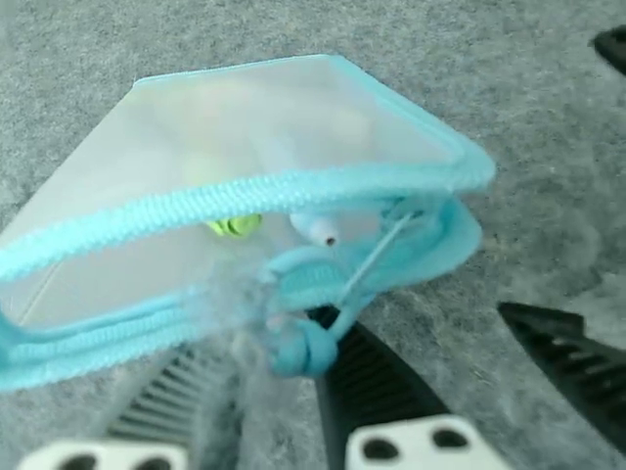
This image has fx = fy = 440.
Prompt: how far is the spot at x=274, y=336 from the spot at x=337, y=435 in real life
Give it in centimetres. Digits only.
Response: 2.6

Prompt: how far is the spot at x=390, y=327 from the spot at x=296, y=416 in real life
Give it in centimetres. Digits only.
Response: 5.9

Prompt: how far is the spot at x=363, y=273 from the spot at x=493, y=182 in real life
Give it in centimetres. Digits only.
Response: 12.6

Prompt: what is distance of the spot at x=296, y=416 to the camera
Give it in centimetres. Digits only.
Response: 20.2

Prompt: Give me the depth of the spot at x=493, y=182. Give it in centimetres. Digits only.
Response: 21.3

